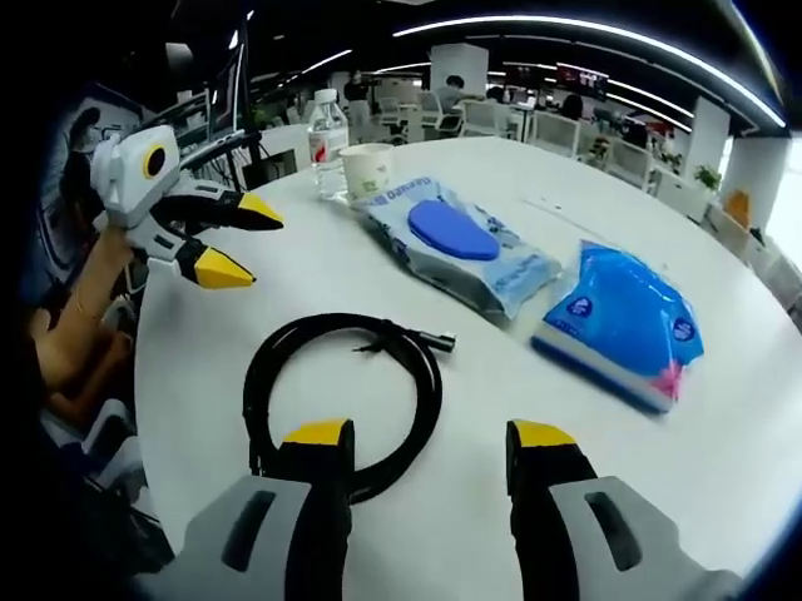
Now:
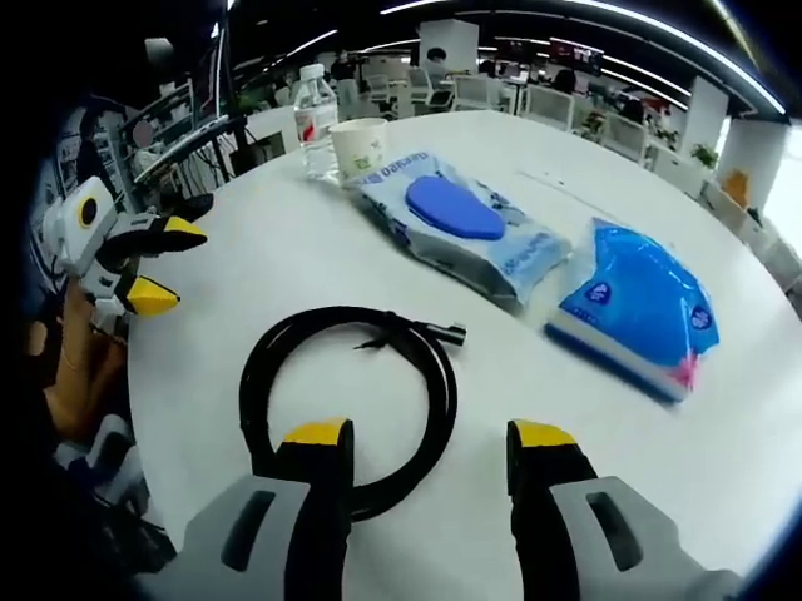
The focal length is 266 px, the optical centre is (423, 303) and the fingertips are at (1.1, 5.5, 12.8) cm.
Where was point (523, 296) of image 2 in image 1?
[511, 311]
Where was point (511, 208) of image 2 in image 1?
[506, 231]
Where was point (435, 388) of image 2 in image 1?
[423, 390]
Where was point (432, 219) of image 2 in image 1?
[432, 240]
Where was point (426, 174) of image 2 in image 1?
[428, 198]
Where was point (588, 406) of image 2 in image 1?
[570, 413]
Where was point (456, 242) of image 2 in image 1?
[452, 261]
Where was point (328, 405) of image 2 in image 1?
[327, 403]
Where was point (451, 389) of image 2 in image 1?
[437, 391]
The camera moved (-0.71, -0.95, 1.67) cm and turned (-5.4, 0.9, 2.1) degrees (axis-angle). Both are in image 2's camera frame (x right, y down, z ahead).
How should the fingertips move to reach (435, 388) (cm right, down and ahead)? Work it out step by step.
Match in image 1: (423, 390)
Lens distortion: small
Without the rotation = (423, 390) rotated by (5.4, -0.9, -2.1) degrees = (422, 363)
Shift in y = 363 - 388 = -25 px
Pixels from centre = 363 - 303 = 60 px
Depth = (focal length * move down - pixels from centre * move ahead) / shift = (266 * (-0.95) - 60 * 1.67) / (-25) = (-252.7 - 100.2) / (-25) = -352.9 / (-25) = 14.1 cm
Right of the camera ≈ 0.6 cm
Down from the camera ≈ 4.7 cm
From the fingertips = (right, down, depth) - fingertips = (0.6, 4.7, 14.1) - (1.1, 5.5, 12.8) = (-0.5, -0.8, 1.3) cm
If I closed now, would that point be between the fingertips? maybe
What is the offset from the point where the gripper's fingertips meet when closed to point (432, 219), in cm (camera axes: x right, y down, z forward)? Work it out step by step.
Match in image 1: (432, 240)
Lens distortion: small
Without the rotation = (432, 240) rotated by (5.4, -0.9, -2.1) degrees = (425, 213)
Shift in x = 425 - 432 = -7 px, too small to triangulate
Depth ≈ 22.1 cm
Right of the camera ≈ 0.8 cm
Down from the camera ≈ -7.3 cm
From the fingertips = (right, down, depth) - fingertips = (0.8, -7.3, 22.1) - (1.1, 5.5, 12.8) = (-0.3, -12.8, 9.3) cm
If I closed now, would that point be between the fingertips? no
